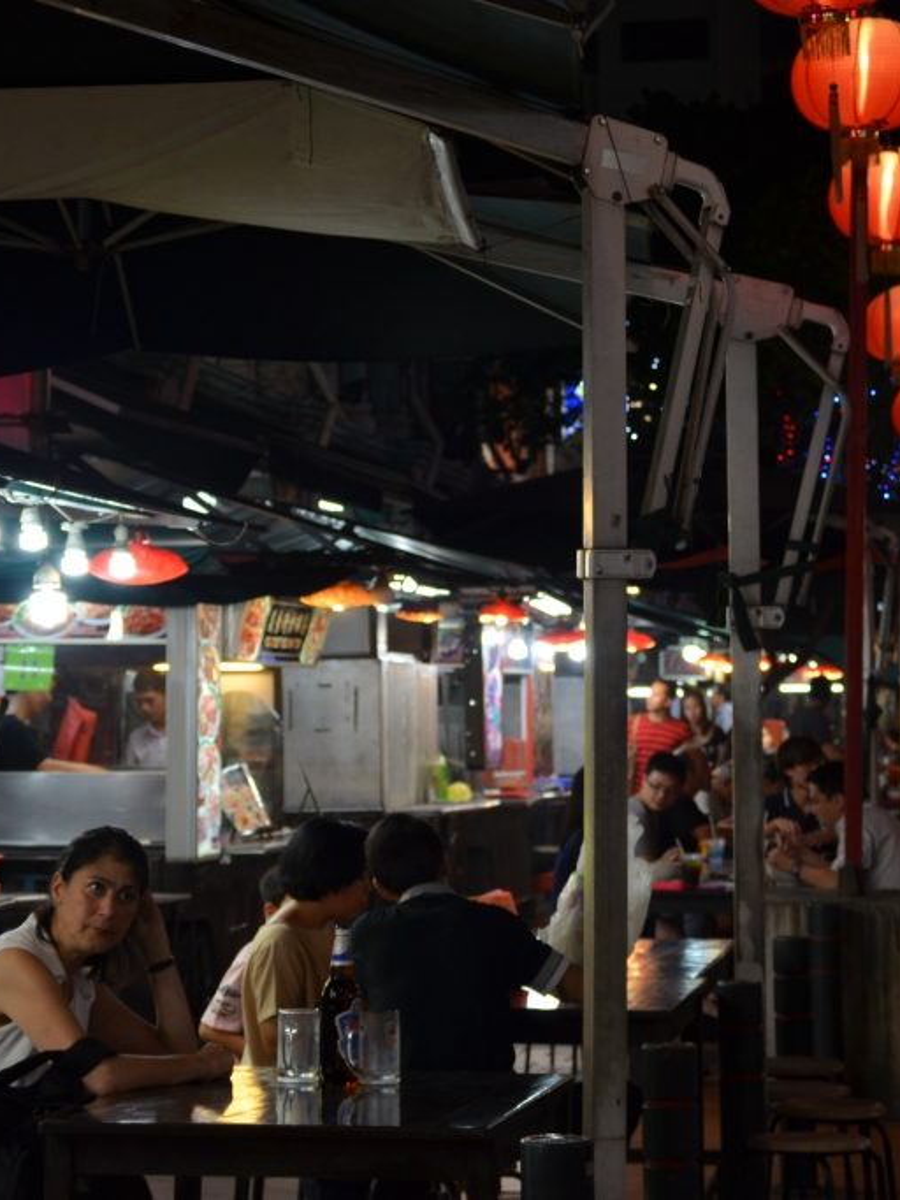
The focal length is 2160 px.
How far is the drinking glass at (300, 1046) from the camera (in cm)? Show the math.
Edges: (298, 1008), (297, 1084)
True span: about 21.3 cm
Span in the image = sqrt((298 - 297)^2 + (1084 - 1008)^2) = 76 px
Distance = focal length * true span / span in the image = 2160 * 21.3 / 76 = 605.4 cm
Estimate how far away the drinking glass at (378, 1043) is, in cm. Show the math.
Edges: (380, 1012), (381, 1085)
True span: about 20.3 cm
Span in the image = sqrt((381 - 380)^2 + (1085 - 1012)^2) = 73 px
Distance = focal length * true span / span in the image = 2160 * 20.3 / 73 = 600.7 cm
